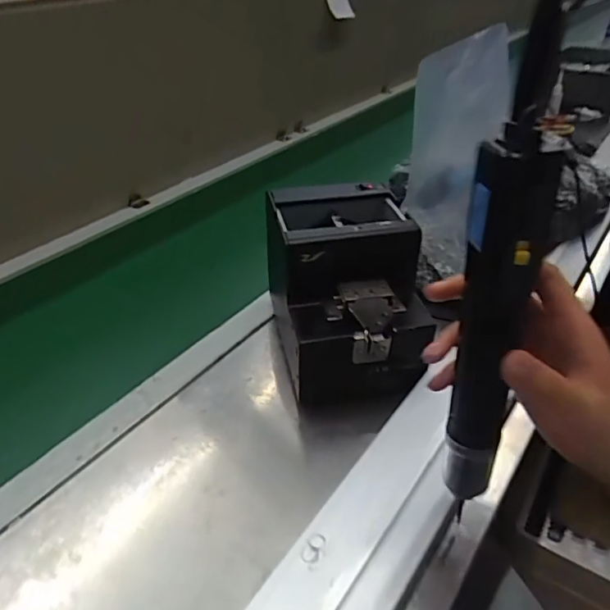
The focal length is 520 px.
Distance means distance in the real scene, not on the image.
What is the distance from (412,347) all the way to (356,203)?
15.9 cm

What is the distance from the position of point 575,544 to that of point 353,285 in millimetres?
668

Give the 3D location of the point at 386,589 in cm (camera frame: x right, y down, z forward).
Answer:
(5.2, 18.0, 33.1)

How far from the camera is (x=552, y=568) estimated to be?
2.742ft

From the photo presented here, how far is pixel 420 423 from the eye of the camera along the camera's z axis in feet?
1.462

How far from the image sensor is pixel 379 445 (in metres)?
0.433

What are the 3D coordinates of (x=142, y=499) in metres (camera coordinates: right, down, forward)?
(-0.130, 0.156, 0.418)

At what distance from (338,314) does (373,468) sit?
0.446 feet

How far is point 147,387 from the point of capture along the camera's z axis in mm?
516

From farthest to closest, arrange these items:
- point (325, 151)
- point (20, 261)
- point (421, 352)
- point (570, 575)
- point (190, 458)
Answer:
1. point (325, 151)
2. point (570, 575)
3. point (20, 261)
4. point (421, 352)
5. point (190, 458)

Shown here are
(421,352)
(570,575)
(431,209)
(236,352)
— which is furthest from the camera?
(570,575)

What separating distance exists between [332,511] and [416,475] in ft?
0.236

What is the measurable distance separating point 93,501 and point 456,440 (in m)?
0.287

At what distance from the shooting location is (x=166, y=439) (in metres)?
0.464

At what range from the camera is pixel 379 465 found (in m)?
0.415

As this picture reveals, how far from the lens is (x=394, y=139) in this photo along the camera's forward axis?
1.071m

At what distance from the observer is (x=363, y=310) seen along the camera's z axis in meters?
0.462

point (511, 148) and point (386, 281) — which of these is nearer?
point (511, 148)

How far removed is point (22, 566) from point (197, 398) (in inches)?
7.32

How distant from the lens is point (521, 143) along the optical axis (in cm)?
23.8

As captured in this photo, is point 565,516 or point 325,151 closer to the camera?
point 565,516

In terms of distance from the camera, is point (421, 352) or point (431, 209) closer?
point (421, 352)

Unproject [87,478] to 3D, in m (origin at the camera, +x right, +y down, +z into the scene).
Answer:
(-0.181, 0.144, 0.433)
